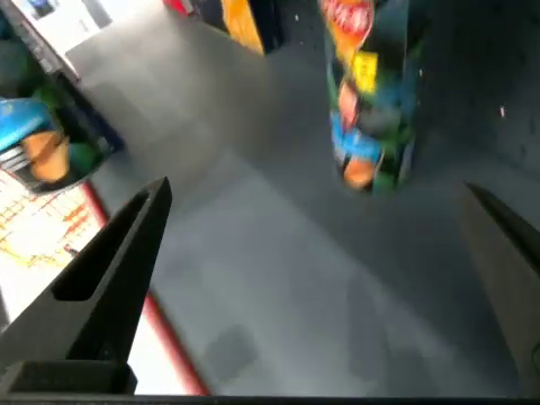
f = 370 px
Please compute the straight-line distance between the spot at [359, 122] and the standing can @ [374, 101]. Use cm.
2.1 cm
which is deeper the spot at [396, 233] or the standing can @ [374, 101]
the spot at [396, 233]
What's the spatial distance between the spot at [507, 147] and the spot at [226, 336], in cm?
27.6 cm
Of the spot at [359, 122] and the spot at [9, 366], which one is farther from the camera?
the spot at [359, 122]
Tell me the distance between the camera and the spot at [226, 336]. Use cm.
28.5 cm
